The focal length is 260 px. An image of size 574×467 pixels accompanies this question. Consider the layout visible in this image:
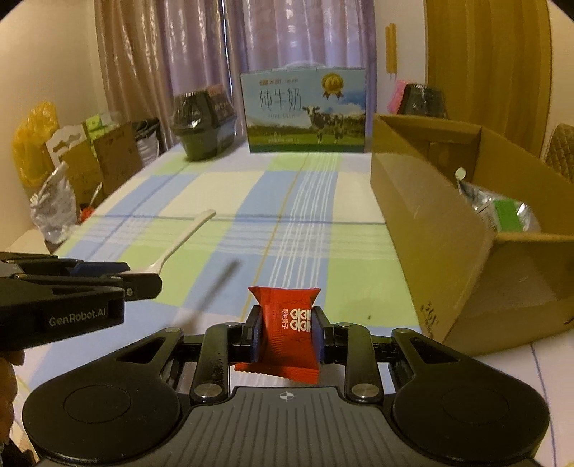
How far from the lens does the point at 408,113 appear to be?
46.7cm

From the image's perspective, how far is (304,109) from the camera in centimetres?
53.2

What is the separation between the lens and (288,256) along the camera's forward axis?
1.043ft

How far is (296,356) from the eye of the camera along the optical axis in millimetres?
128

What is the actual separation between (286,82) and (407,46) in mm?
538

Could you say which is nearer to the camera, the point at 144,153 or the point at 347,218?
the point at 347,218

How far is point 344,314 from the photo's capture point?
243 millimetres

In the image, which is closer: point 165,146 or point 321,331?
point 321,331

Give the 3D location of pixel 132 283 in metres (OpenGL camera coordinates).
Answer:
(-0.101, -0.023, -0.156)

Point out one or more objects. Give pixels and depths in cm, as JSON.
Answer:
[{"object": "silver-green pouch", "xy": [502, 212], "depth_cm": 14.3}, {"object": "red candy packet", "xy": [287, 305], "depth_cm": 13.8}, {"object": "open cardboard box", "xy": [423, 216], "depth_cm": 20.8}]

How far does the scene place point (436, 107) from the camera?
434 millimetres

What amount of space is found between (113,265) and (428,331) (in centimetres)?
26.5

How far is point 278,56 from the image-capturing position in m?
1.238

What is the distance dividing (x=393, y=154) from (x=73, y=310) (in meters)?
0.324

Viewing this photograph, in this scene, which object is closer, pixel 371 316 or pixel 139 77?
pixel 371 316

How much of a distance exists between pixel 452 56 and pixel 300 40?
966 mm

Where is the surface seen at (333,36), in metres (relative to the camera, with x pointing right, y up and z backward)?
(0.252, 1.133, -1.098)

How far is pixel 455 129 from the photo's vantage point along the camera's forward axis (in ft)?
1.161
